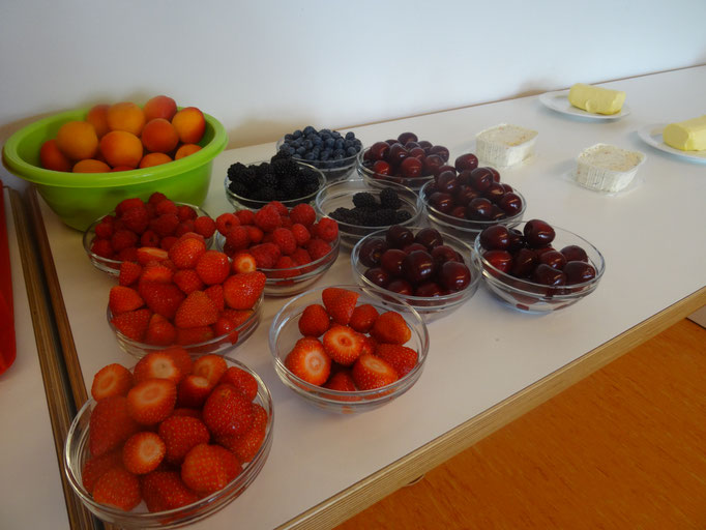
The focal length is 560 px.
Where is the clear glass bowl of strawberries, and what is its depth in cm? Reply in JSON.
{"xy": [348, 349], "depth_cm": 44.8}
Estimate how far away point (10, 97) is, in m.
0.662
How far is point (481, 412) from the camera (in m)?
0.463
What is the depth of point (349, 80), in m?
0.915
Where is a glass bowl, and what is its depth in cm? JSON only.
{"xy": [337, 398], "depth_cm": 43.0}
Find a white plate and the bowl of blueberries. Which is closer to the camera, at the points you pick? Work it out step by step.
White plate: pixel (574, 111), depth ≈ 104.9 cm
Bowl of blueberries: pixel (323, 150), depth ≈ 75.1 cm
Compare the depths: 75.1 < 104.9
Answer: bowl of blueberries
